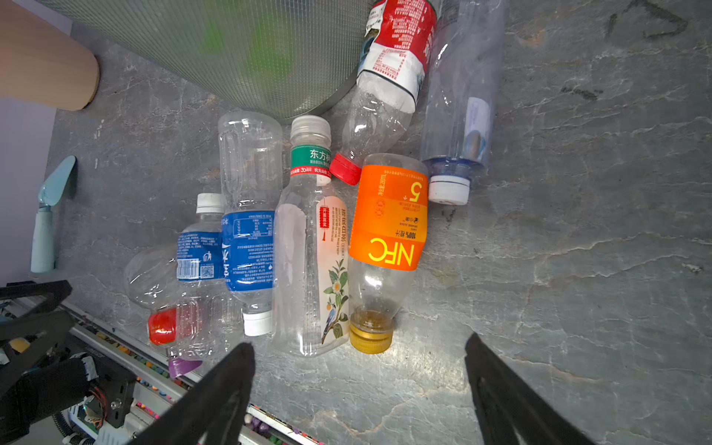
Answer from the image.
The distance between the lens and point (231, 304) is 27 cm.
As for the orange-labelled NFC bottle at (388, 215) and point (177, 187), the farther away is point (177, 187).
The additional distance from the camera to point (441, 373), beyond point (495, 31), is 4 cm.
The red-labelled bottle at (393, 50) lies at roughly 21 cm from the camera.
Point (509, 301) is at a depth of 21 cm.
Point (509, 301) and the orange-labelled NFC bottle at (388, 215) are 13 cm apart.
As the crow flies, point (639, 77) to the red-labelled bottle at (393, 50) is 19 cm.
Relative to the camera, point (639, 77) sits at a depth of 20 cm.
